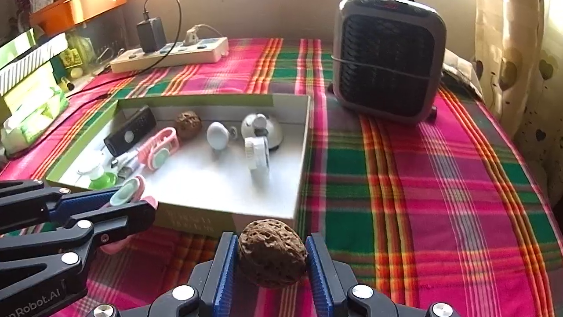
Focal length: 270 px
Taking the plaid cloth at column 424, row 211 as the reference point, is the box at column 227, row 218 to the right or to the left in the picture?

left

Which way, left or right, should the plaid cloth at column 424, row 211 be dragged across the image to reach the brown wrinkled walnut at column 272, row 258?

left

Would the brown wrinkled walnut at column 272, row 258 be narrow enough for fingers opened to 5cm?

Yes

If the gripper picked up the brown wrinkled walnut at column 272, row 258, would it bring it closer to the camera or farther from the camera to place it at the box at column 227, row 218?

farther

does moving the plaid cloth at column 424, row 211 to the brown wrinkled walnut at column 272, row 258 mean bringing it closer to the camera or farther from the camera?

closer

